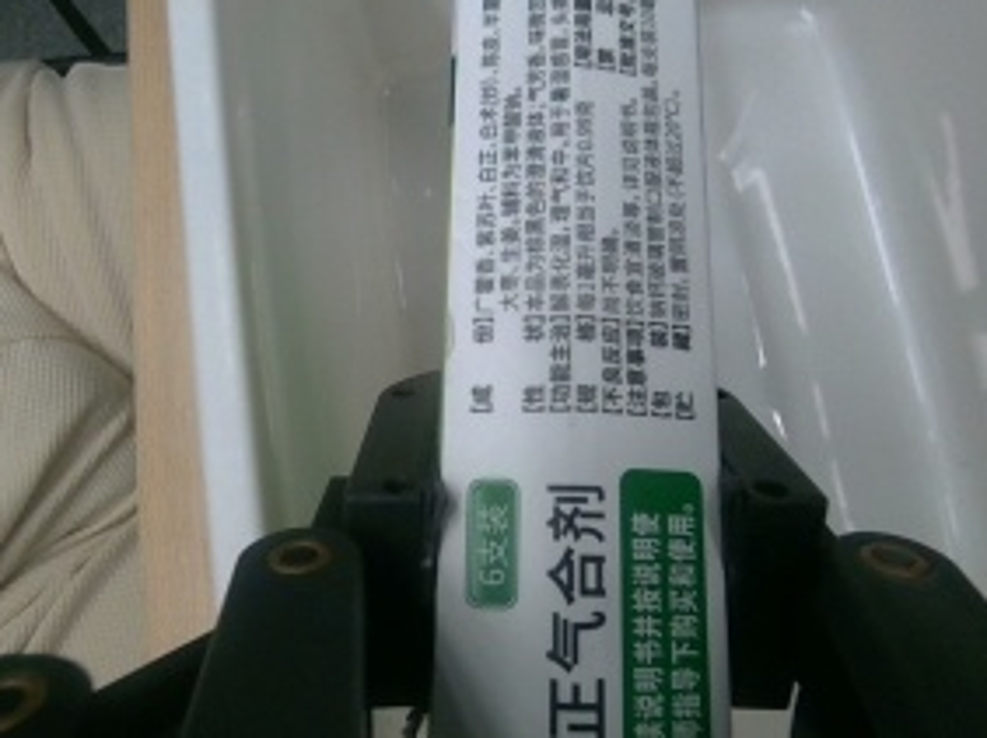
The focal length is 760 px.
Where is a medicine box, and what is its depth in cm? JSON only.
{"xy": [575, 334], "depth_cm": 8.1}
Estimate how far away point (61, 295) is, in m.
0.306
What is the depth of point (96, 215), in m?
0.312
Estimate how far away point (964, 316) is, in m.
0.229
